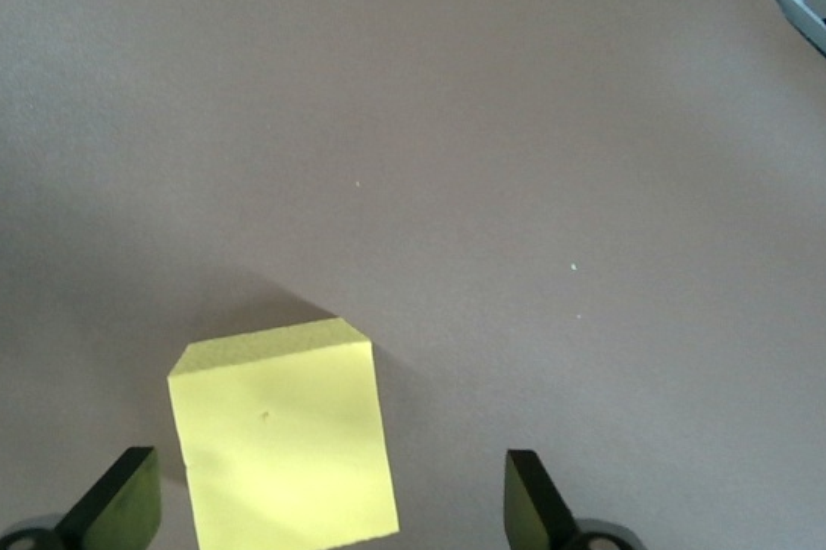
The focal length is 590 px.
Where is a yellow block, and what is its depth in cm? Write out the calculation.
Position in the image: (278, 409)
Endpoints: (185, 464), (381, 426)
Size in pixels = √((381 − 185)² + (464 − 426)²) = 200 px
True size ≈ 5.8 cm
Distance = focal length × true size ÷ size in pixels = 590 × 5.8 ÷ 200 = 17.1 cm
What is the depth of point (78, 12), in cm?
21.6
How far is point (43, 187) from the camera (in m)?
0.21
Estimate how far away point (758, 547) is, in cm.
27.7
